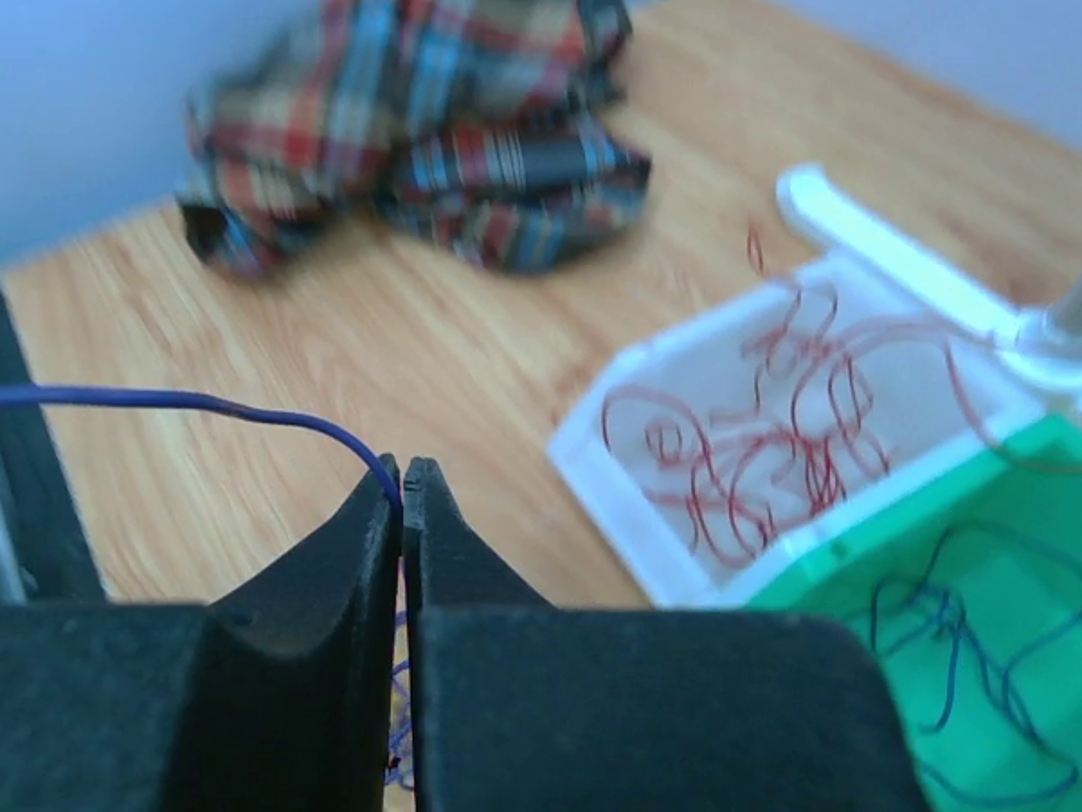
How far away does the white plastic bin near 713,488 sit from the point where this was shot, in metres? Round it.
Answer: Approx. 0.40 m
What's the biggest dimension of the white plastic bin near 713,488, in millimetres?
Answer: Approx. 183 mm
